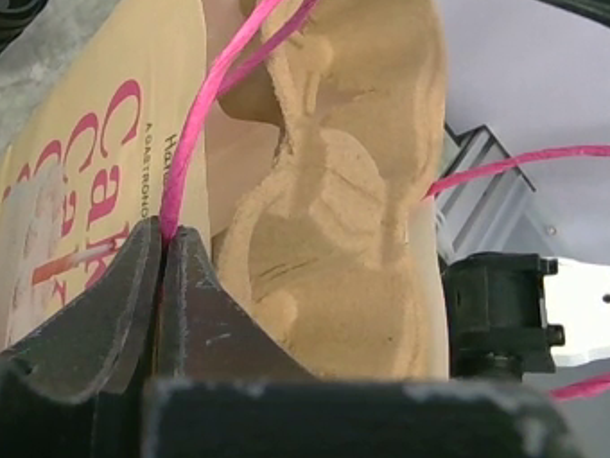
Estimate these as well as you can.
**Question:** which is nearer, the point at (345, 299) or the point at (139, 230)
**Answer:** point at (139, 230)

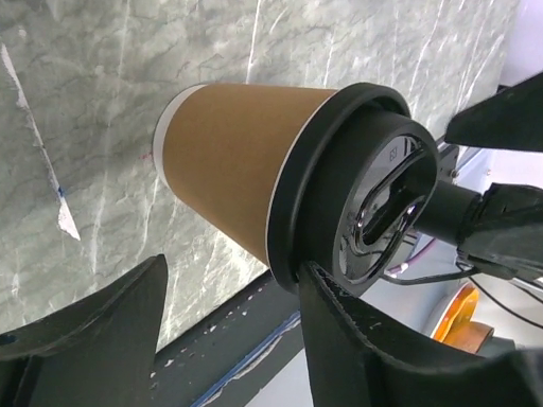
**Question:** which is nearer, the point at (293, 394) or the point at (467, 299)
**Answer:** point at (293, 394)

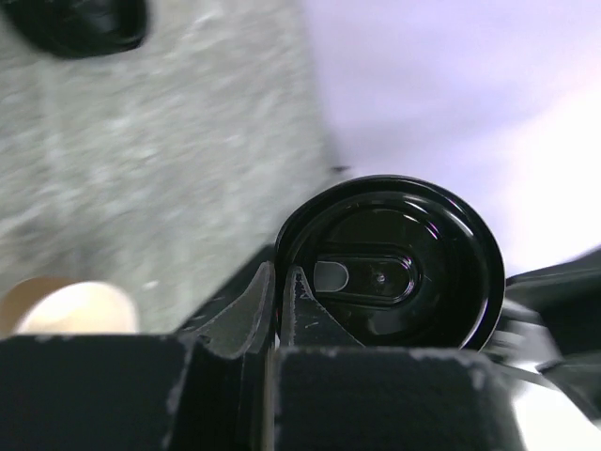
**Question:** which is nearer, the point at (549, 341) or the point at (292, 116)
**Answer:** point at (549, 341)

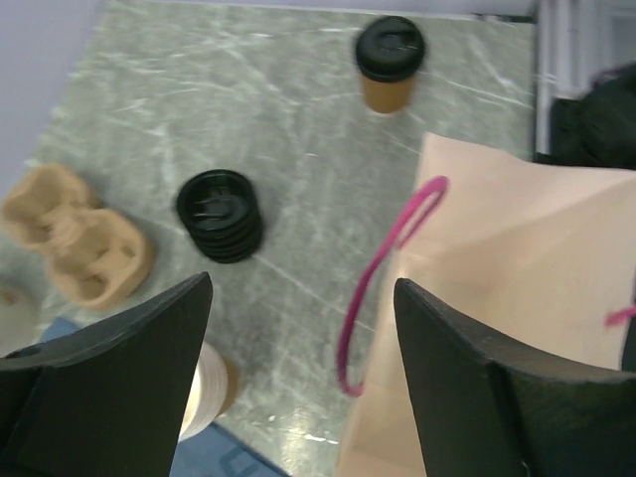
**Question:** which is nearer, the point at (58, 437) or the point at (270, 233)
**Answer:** point at (58, 437)

